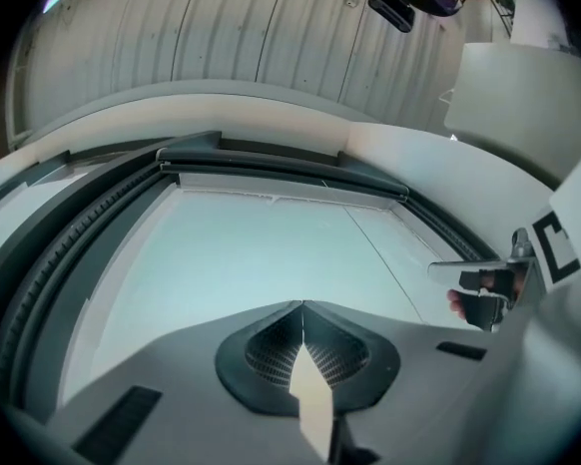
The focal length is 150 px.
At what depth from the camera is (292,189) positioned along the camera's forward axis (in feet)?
1.406

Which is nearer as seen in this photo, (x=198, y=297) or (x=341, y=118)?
(x=198, y=297)

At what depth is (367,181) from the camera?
0.434 meters

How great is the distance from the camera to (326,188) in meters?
0.436

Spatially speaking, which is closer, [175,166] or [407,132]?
[175,166]

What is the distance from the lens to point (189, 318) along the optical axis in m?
0.145

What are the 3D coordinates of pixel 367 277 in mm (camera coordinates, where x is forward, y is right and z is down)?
(246, 139, 83)

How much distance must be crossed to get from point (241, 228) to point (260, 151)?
85.4 centimetres

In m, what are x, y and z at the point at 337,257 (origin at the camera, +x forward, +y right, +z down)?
(0.276, 0.090, 0.049)

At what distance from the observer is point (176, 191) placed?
355 millimetres

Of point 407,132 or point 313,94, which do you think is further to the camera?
point 313,94

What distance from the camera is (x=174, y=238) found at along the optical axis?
23.5cm

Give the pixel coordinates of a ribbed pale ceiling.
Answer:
(230,38)

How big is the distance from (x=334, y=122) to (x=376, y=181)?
781 mm

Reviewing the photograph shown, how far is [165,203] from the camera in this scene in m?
0.306

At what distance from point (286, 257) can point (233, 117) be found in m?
1.045

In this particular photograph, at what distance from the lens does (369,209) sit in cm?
51.3

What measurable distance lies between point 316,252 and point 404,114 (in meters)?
1.966
